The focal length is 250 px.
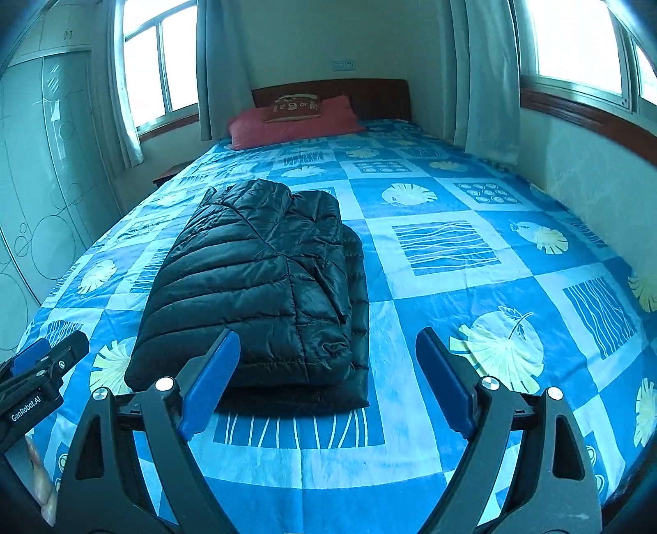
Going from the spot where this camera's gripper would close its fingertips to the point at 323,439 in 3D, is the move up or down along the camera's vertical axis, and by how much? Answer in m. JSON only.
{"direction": "down", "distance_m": 0.108}

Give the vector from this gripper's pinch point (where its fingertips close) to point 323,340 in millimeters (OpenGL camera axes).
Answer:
(-5, -18, -54)

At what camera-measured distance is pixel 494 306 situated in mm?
276

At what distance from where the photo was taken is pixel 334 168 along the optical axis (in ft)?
2.476

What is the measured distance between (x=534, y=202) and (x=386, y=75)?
1557 millimetres

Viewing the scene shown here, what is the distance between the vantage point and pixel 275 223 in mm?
302

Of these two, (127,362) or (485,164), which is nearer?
(127,362)

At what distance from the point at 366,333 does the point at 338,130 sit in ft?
4.434

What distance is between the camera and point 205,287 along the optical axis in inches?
8.27

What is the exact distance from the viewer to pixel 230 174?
2.834 ft

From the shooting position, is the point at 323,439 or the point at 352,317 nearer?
the point at 323,439

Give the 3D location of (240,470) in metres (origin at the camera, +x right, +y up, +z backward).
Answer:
(-0.074, -0.170, -0.150)

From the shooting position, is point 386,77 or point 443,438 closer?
point 443,438

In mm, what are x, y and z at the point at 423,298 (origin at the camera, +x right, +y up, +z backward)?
(121, -40, -305)

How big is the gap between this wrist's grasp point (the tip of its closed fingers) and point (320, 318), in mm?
69

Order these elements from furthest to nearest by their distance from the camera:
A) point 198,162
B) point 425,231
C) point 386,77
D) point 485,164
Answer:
point 386,77 > point 198,162 > point 485,164 > point 425,231

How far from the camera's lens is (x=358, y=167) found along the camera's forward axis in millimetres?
735

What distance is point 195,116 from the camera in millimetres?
1543

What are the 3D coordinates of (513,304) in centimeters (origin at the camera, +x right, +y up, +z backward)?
(24.9, -5.0, -27.2)

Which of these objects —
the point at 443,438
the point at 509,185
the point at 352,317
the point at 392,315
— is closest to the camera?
the point at 443,438

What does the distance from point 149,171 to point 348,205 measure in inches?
85.76

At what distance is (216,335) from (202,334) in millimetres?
13

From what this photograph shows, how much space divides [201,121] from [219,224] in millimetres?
1765

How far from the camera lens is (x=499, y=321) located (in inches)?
10.05

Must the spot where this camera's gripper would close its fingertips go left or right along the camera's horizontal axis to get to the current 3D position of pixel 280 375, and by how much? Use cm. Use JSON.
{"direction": "left", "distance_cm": 3.6}

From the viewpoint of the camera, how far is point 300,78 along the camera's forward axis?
1454mm

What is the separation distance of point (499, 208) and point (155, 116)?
2.556 meters
